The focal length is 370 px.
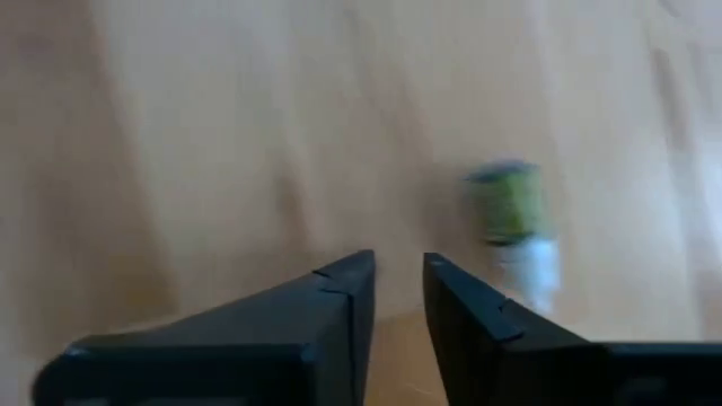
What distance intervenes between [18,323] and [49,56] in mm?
74

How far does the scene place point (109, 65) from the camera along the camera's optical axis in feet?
0.339

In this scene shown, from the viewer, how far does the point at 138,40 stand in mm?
104

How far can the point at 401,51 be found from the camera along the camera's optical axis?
11.8cm

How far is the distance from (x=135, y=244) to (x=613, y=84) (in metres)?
0.167

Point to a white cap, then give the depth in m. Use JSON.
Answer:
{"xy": [536, 273], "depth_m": 0.125}

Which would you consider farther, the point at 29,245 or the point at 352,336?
the point at 29,245

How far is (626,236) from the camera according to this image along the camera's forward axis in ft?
0.442

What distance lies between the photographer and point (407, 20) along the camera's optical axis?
0.118 metres

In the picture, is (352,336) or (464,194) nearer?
(352,336)

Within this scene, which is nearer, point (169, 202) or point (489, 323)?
point (489, 323)

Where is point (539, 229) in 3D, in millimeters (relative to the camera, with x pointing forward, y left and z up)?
(126, -59, -8)

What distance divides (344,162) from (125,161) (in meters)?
0.063

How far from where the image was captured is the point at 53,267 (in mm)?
103

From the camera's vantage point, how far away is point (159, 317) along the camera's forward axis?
0.354 ft

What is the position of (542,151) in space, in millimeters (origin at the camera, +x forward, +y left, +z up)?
(127, -60, 19)

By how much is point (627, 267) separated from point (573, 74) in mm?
74

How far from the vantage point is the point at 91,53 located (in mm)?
103
